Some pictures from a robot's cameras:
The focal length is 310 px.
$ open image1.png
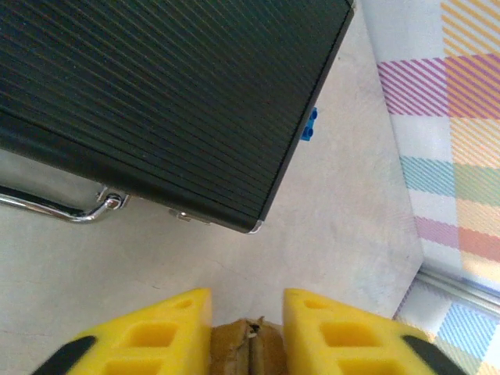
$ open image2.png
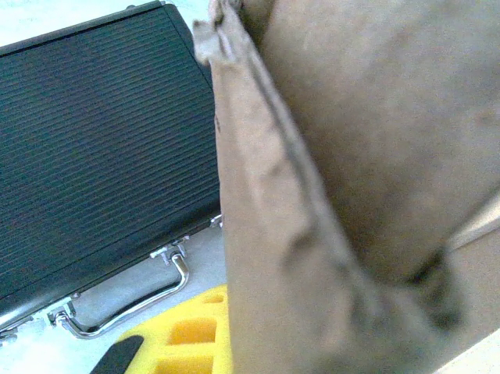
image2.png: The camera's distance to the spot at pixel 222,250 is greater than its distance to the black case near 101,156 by 0.06 m.
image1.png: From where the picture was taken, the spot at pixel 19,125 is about 0.12 m away.
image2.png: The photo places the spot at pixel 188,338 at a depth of 0.07 m.
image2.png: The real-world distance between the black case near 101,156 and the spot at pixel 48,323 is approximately 0.13 m.
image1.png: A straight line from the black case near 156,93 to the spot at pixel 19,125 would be 0.06 m long.
